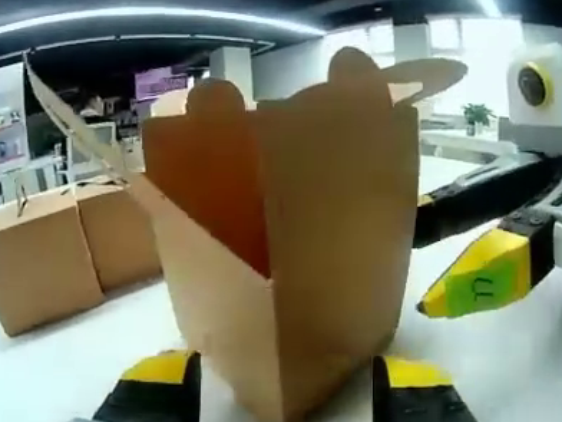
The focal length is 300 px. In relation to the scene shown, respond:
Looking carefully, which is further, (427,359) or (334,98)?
(427,359)

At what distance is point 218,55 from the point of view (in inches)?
214.97

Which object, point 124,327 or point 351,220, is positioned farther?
point 124,327

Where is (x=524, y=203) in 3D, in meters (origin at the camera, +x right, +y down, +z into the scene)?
(0.150, -0.006, 0.143)

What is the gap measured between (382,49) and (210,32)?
291.4 centimetres

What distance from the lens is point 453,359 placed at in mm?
136

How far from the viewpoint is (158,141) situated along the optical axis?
140 millimetres

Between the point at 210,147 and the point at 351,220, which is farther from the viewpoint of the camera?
the point at 210,147

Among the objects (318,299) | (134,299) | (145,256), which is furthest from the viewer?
(145,256)

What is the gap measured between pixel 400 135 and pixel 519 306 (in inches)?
6.78

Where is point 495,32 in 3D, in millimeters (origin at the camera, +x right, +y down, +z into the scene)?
(3039, -2561, 2932)

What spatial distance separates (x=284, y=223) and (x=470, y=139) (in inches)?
88.57

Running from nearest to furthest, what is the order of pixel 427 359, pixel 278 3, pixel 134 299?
pixel 427 359 → pixel 134 299 → pixel 278 3

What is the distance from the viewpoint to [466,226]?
159 millimetres

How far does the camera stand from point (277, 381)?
94 mm

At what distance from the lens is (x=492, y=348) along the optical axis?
0.445 feet

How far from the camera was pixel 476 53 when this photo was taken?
10.708 ft

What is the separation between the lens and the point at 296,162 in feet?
0.249

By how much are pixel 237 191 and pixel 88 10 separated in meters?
3.965

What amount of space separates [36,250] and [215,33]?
218.95 inches

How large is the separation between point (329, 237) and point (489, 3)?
4581mm

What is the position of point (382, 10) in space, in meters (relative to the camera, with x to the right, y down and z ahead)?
(1.561, -3.103, 3.758)

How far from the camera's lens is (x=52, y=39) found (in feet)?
9.171
